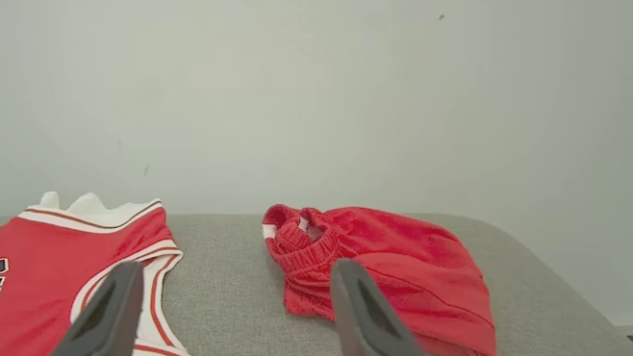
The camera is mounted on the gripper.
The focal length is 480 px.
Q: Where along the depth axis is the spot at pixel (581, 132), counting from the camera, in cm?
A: The depth is 71.9 centimetres.
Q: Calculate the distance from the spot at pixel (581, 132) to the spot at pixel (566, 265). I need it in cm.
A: Around 22.0 centimetres, point to point.
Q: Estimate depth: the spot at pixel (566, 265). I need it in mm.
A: Its depth is about 799 millimetres.
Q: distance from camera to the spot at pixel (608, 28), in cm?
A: It's about 67.1 centimetres away.
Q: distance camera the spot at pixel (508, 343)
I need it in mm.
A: About 352 millimetres from the camera.
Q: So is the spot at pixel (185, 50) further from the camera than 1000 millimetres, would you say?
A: Nope.
